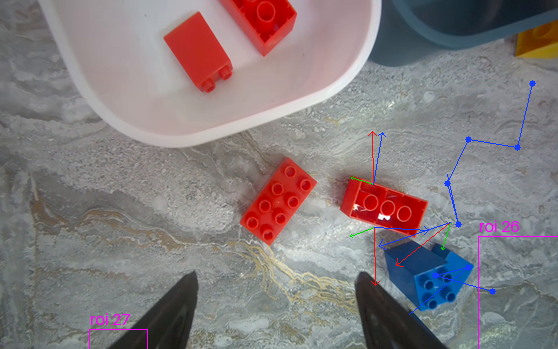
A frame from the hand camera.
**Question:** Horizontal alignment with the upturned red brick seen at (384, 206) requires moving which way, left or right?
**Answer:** I'd say right.

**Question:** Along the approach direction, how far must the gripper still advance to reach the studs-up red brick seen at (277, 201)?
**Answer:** 3 inches.

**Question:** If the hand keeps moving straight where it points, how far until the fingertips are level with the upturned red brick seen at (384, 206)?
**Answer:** About 3 inches.

